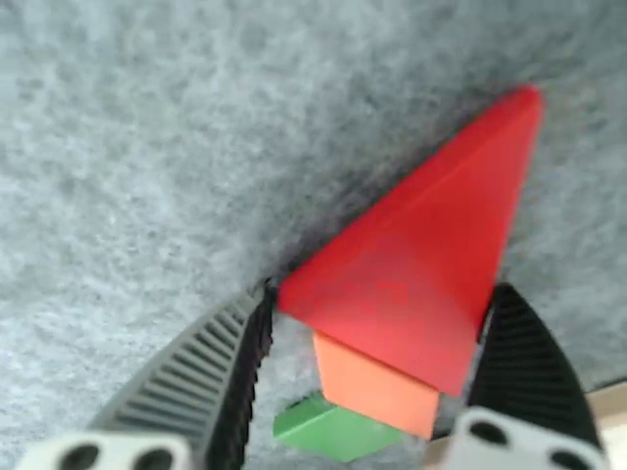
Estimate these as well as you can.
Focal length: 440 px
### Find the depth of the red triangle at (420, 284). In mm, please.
105 millimetres.

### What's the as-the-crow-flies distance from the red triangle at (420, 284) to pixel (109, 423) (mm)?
70 millimetres.

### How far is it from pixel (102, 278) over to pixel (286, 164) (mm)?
60 millimetres.

